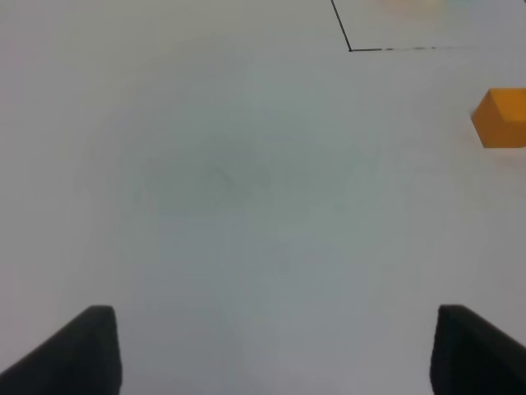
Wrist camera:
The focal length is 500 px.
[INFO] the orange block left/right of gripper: right
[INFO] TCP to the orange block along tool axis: 13 in
